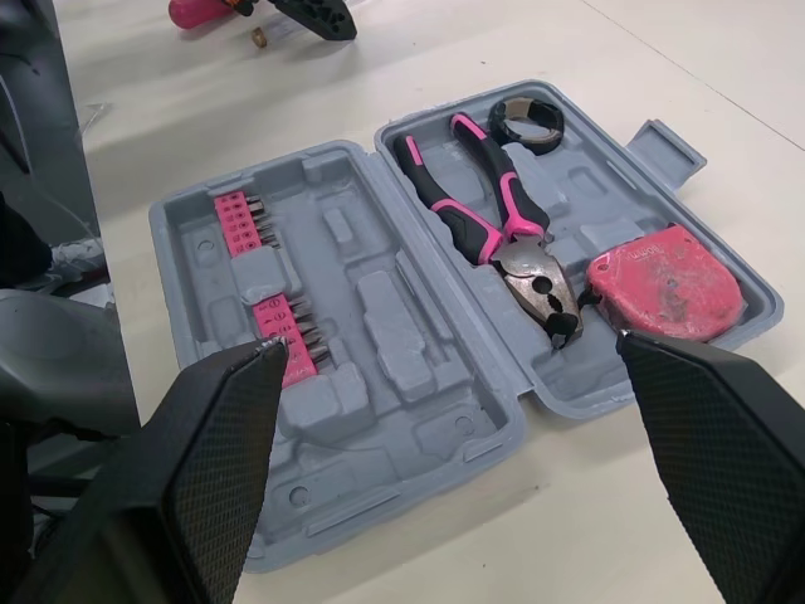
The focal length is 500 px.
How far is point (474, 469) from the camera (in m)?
0.18
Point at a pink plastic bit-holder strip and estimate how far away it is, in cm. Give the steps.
Location: (233, 213)
Edges: (222, 228), (252, 218)
Apparent span = √((252 − 222)² + (228 − 218)²) = 32 px
True span ≈ 1.6 cm
Depth = focal length × true span / apparent span = 500 × 1.6 / 32 = 25.0 cm
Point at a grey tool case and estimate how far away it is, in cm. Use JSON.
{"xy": [409, 409], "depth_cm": 20.4}
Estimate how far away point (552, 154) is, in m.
0.29
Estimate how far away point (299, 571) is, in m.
0.18
